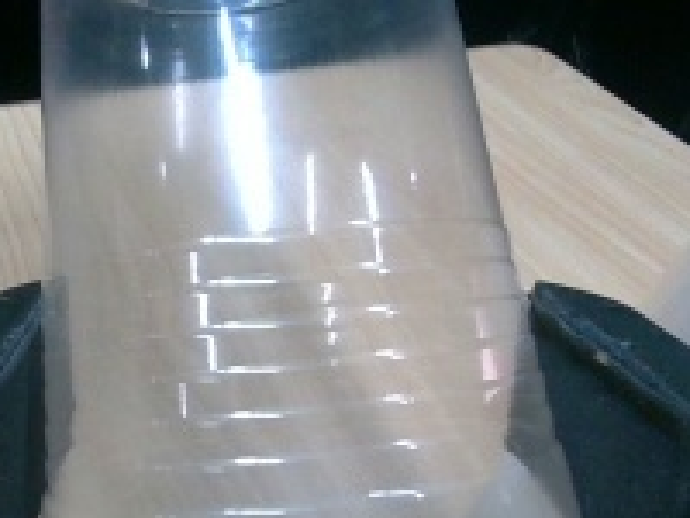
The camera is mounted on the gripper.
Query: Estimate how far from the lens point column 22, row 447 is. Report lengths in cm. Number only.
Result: 7.7
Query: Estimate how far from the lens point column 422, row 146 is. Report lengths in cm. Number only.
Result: 9.5
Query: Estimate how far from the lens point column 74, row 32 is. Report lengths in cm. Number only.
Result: 9.2
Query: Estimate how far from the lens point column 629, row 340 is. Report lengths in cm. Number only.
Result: 9.1
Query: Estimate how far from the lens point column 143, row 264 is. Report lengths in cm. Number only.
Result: 8.4
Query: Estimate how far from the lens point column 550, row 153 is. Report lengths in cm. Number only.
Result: 46.9
